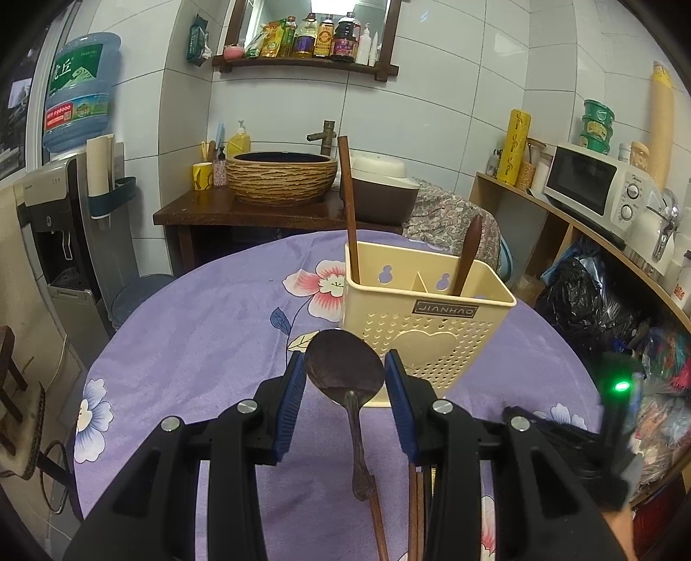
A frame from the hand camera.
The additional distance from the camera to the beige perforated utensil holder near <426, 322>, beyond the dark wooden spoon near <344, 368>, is 72 millimeters.
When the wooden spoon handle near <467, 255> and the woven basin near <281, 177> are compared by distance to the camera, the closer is the wooden spoon handle.
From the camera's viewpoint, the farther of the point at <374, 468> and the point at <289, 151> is the point at <289, 151>.
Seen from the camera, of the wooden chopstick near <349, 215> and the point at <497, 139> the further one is the point at <497, 139>.
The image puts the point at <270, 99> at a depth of 870 millimeters.
